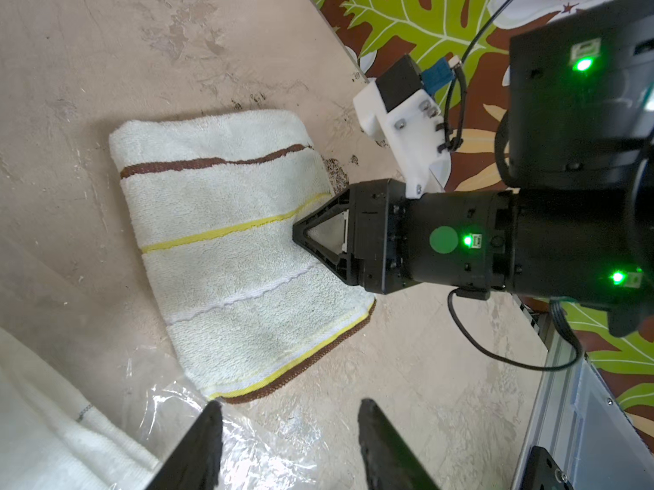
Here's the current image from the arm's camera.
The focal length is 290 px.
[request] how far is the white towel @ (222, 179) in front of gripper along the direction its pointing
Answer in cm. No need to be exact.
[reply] 17
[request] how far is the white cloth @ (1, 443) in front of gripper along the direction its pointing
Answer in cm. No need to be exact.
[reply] 2
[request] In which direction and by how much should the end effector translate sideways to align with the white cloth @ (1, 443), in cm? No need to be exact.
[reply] left 13
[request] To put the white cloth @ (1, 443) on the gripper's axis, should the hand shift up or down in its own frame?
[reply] down
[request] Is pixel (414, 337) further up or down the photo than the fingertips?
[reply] Up
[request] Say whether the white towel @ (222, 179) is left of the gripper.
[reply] Yes
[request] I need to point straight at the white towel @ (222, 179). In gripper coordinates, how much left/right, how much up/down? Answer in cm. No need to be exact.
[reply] left 6; up 3
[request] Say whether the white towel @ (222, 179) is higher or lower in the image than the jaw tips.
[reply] Higher
